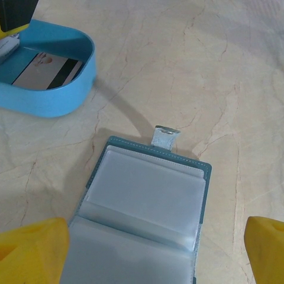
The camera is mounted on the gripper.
Input: How far forward of the tool tip is the wallet at pixel [145, 201], along the tool axis in inches? Digits only.
Output: 3.3
Input: how far left-right is the wallet at pixel [145, 201] relative to the hand
Answer in inches.
Output: 0.3 to the left
